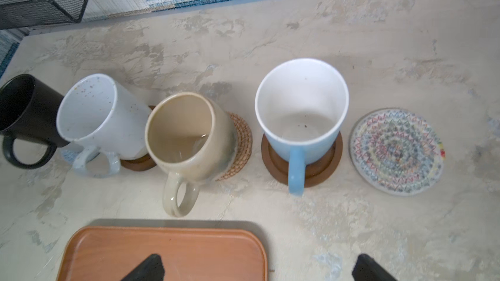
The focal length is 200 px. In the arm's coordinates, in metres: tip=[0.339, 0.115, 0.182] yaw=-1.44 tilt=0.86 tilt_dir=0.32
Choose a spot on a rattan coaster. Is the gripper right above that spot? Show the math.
Rattan coaster: at (243, 129)
Spot straight below the gripper: (286, 250)
Gap right in the image ≈ -0.056 m
Gap up in the image ≈ 0.160 m
Image right, in the arm's axes = (cos(yaw), sin(yaw)) = (cos(-1.44), sin(-1.44)) = (0.130, -0.991)
Image up, in the arm's axes = (-sin(yaw), cos(yaw)) = (0.991, 0.130)
Move = gap right · image right + gap up · image up = -0.056 · (0.130, -0.991) + 0.160 · (0.991, 0.130) = (0.151, 0.076) m
New position = tip + move = (0.339, 0.115) + (0.151, 0.076) = (0.490, 0.191) m
Length of the move = √(0.151² + 0.076²) = 0.169 m
Lined up (within 0.02 m)? 0.169 ≥ 0.02, so no
